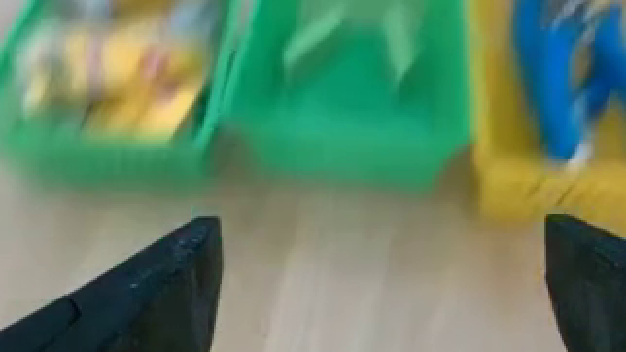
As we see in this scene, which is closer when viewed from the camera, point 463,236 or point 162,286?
point 162,286

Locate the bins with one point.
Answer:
[354,117]

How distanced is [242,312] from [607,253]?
0.22 m

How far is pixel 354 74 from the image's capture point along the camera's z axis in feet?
1.24

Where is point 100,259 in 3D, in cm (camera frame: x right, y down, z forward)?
(-10.1, 3.9, 30.4)

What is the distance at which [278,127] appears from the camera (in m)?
0.28

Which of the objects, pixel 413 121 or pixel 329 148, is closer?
pixel 329 148

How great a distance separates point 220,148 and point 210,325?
24.8 cm

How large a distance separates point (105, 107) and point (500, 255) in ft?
0.68

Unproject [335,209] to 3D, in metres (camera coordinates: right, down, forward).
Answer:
(0.011, 0.016, 0.320)

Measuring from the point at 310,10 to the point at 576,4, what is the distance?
0.16 m

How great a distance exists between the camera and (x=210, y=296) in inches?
3.91

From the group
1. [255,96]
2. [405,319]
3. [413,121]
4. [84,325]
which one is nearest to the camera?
[84,325]

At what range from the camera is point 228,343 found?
28.0cm

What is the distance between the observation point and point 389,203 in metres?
0.32

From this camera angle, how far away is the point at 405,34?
372 millimetres

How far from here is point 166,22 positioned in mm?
342

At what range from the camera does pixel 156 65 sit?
0.31 meters
